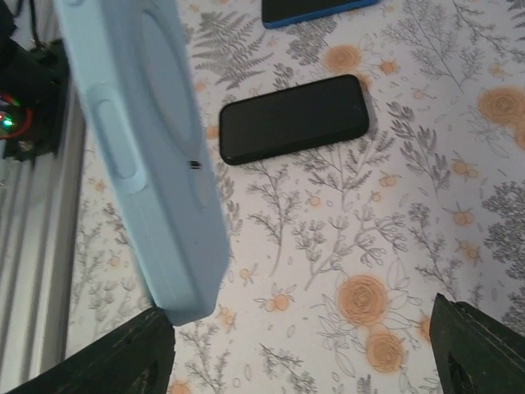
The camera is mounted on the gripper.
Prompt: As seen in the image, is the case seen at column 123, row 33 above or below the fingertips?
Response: above

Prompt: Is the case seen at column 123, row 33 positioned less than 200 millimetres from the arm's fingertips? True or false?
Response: true

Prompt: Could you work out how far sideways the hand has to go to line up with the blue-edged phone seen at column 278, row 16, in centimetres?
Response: left: 4.3 centimetres

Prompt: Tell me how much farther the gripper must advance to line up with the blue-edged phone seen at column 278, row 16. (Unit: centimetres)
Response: 41.1 centimetres

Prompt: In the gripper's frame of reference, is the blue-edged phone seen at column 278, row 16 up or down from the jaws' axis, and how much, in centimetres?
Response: up: 9.0 centimetres

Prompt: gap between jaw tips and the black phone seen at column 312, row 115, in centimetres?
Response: 28.2 centimetres

